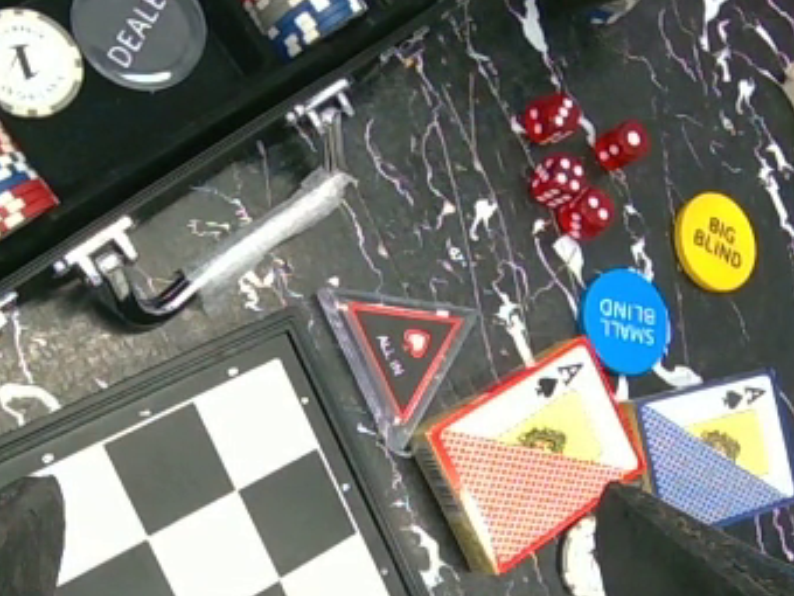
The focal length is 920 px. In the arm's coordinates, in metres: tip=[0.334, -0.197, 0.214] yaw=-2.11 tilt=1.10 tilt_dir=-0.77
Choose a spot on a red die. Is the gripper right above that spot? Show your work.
Red die: at (552, 118)
Going straight down, the gripper lands at: (114, 529)
Error right in the picture ≈ 0.183 m
Error up in the picture ≈ 0.184 m
Picture right, in the arm's axes = (cos(yaw), sin(yaw)) = (cos(-2.11), sin(-2.11)) = (-0.513, -0.858)
Picture up, in the arm's axes = (-sin(yaw), cos(yaw)) = (0.858, -0.513)
Move = error right × picture right + error up × picture up = 0.183 × (-0.513, -0.858) + 0.184 × (0.858, -0.513) = (0.064, -0.251) m
Target = tip + move = (0.334, -0.197) + (0.064, -0.251) = (0.398, -0.448) m
Length of the move = √(0.064² + (-0.251)²) = 0.259 m
Lined up (within 0.02 m)? 0.259 ≥ 0.02, so no
